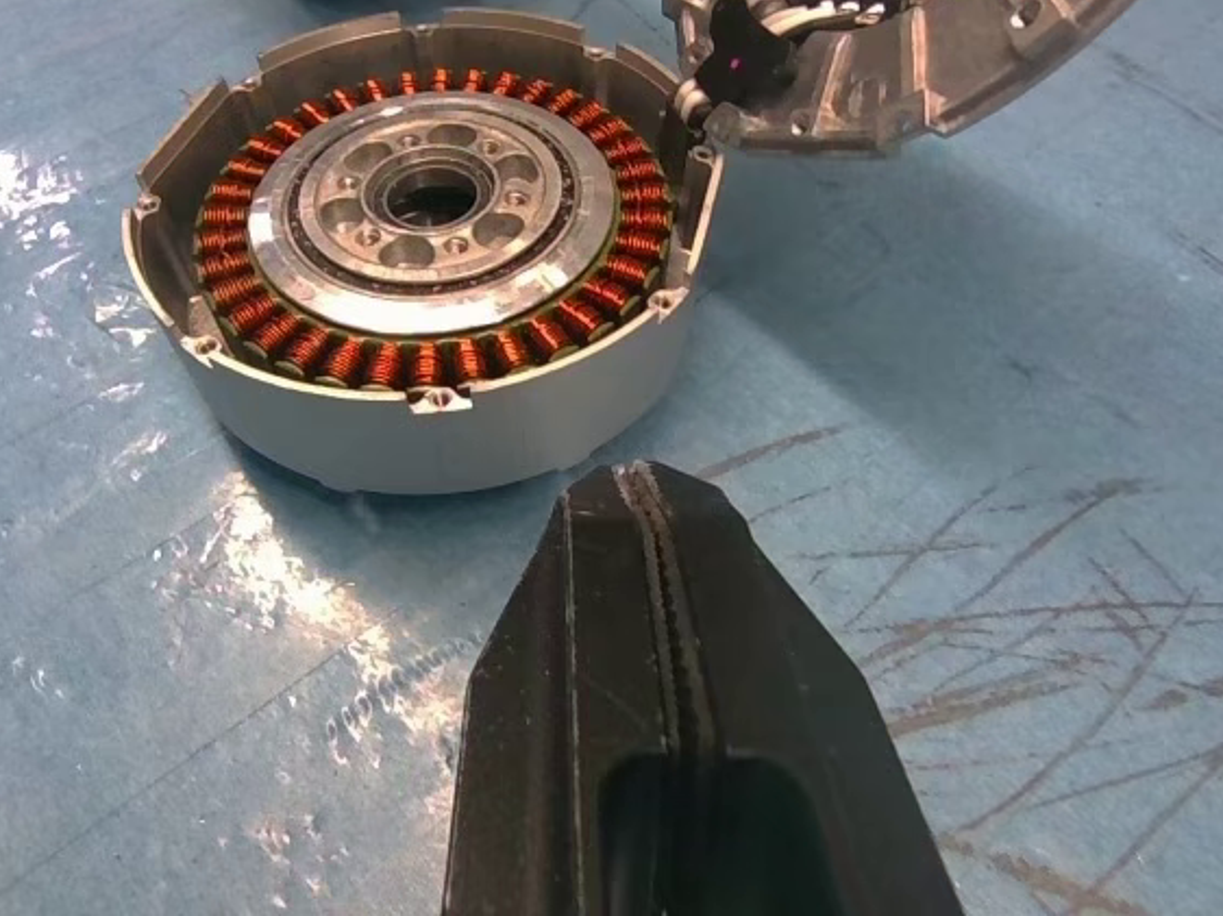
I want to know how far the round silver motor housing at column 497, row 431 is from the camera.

approx. 12.1 centimetres

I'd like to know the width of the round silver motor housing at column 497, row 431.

approx. 8.8 centimetres

